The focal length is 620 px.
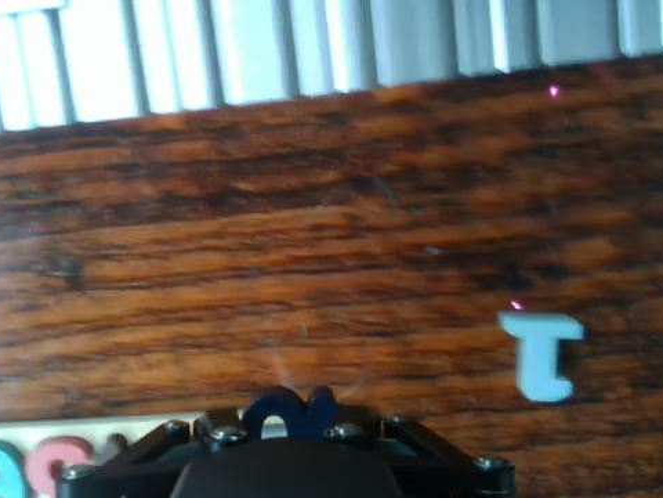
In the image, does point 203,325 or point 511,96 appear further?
point 203,325

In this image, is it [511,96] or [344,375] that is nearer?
[511,96]

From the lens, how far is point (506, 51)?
313 millimetres

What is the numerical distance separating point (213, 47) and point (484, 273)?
0.18 meters

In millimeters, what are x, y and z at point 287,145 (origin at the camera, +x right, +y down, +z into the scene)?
(-23, -53, 321)

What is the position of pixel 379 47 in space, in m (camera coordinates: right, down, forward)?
(0.024, -0.101, 0.314)

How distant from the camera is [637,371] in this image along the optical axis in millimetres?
332

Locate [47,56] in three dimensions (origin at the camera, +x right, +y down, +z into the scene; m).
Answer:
(-0.148, -0.101, 0.319)

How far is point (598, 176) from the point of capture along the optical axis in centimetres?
31.9

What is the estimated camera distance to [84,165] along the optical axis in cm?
32.6

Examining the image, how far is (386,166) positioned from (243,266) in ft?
0.30

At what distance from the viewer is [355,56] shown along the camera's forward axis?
1.033 feet

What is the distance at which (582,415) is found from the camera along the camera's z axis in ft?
1.10

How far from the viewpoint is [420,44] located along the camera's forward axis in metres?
0.31

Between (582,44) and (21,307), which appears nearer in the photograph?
(582,44)

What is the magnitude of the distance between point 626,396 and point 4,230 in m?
0.34

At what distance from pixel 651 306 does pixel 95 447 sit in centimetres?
30.0

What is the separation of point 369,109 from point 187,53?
0.10 m

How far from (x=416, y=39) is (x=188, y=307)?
0.18m

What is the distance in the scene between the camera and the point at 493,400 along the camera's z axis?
336mm

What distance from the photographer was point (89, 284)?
334 millimetres
